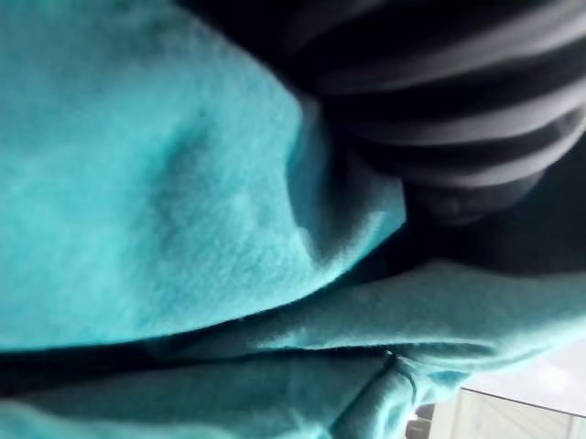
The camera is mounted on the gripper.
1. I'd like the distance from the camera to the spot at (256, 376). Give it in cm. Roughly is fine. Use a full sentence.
From the viewpoint of this photo, the spot at (256, 376) is 7 centimeters away.
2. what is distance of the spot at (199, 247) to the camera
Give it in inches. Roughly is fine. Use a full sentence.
The distance from the camera to the spot at (199, 247) is 2 inches.
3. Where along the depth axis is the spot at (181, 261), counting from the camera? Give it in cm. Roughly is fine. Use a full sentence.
The z-distance from the camera to the spot at (181, 261) is 5 centimeters.
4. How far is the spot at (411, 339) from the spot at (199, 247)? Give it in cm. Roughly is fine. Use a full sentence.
A string stretched from the spot at (411, 339) to the spot at (199, 247) would measure 5 centimeters.
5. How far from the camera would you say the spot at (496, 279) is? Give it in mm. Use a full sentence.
The spot at (496, 279) has a depth from the camera of 66 millimeters.
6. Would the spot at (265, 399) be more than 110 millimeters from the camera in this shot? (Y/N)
N.
